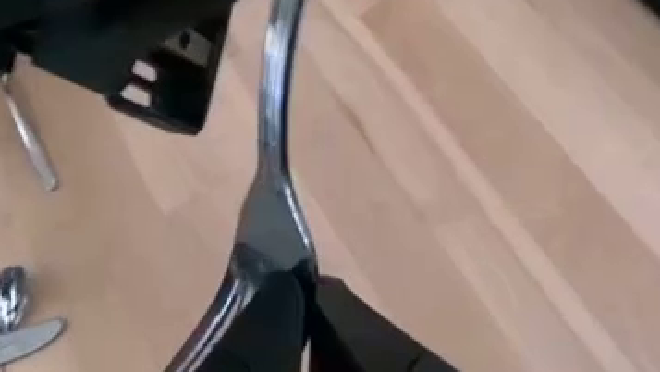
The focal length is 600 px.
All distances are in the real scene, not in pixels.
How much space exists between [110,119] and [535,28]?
0.985 feet

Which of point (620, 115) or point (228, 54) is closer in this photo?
point (620, 115)

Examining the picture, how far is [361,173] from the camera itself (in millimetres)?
393

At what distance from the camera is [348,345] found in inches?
3.01

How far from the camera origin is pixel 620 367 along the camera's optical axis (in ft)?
1.108

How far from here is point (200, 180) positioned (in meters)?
0.404

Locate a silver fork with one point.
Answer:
(276, 113)

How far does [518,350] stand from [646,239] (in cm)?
9.5

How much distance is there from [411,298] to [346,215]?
6.5 cm

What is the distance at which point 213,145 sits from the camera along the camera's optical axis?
41.3cm

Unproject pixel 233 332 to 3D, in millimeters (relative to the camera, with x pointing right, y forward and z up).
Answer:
(-13, 78, -19)

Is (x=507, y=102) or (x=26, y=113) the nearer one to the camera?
(x=507, y=102)

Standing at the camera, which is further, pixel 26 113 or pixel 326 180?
pixel 26 113

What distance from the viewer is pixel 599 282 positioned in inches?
13.96

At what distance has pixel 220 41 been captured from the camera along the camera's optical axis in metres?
0.208

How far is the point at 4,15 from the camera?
108mm

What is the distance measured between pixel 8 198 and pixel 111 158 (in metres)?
0.086

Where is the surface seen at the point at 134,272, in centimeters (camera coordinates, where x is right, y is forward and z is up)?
(-13.1, 38.6, -5.8)
